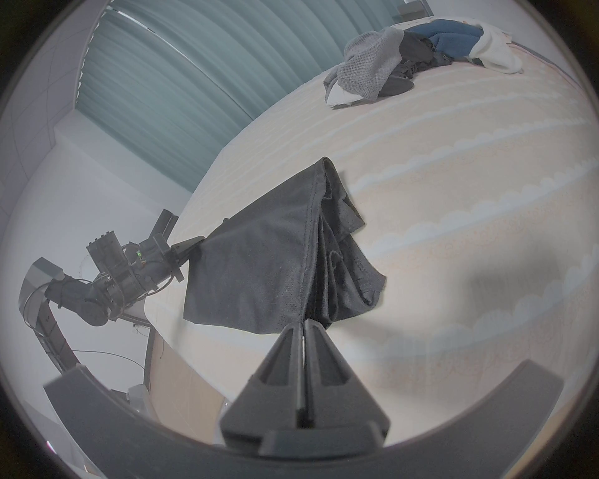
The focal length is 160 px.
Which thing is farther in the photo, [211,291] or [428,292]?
[211,291]

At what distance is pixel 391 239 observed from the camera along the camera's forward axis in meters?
0.119

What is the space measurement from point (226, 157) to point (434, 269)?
98.9 cm

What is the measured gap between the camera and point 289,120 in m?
0.438

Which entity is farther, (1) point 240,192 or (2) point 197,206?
(2) point 197,206

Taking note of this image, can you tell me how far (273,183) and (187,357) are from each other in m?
0.356

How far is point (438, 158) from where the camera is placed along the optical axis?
117mm

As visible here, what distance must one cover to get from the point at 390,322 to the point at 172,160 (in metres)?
2.660

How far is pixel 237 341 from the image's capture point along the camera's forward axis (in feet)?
0.527

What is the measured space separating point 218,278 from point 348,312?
0.580 ft

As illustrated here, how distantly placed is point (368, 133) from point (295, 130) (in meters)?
0.231

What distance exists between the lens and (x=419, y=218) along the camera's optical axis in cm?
11.0

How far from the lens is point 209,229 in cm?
38.2

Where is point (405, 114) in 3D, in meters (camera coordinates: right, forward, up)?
(0.149, 0.166, 0.175)

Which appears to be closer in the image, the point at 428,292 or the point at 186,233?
the point at 428,292

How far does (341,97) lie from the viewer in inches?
9.90

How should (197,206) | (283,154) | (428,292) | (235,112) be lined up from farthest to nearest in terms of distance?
(235,112) > (197,206) > (283,154) > (428,292)

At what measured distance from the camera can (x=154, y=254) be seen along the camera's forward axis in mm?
219

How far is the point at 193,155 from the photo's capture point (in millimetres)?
1680

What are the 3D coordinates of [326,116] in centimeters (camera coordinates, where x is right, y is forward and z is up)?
(5.9, 29.8, 26.8)

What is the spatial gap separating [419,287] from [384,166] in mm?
126

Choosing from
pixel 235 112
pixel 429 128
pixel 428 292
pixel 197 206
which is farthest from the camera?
pixel 235 112

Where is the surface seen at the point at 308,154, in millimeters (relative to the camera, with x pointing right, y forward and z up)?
(15, 257, 145)
